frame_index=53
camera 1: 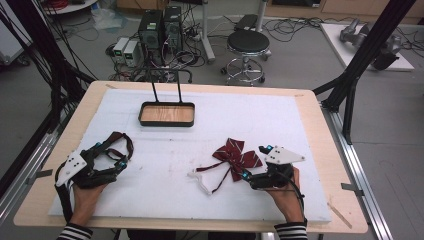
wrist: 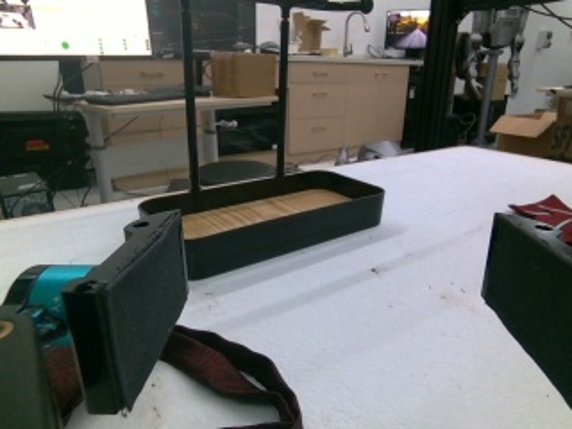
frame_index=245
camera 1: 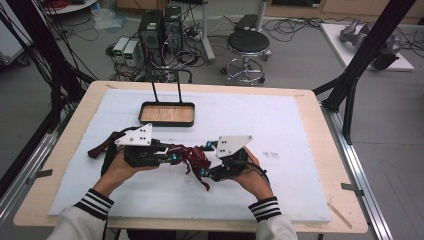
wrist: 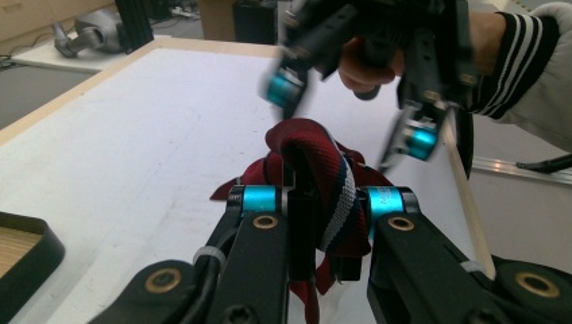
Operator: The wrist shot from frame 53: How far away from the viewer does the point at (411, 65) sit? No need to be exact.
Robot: approx. 11 feet
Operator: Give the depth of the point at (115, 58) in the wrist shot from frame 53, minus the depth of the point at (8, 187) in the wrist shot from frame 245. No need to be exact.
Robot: 4 feet
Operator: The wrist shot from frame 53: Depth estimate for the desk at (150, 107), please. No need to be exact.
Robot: approx. 4 feet
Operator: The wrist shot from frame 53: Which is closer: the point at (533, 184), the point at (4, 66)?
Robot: the point at (533, 184)
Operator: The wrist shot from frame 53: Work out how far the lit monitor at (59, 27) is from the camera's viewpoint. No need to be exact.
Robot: approx. 5 feet
